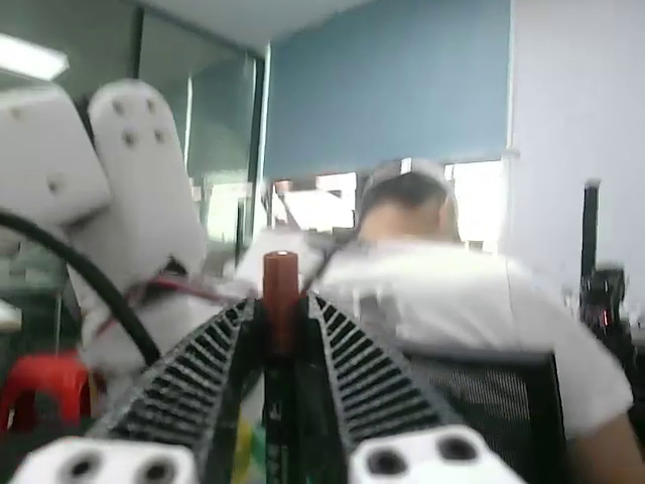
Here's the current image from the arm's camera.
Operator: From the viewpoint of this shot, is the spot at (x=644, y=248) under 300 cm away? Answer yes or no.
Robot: Yes.
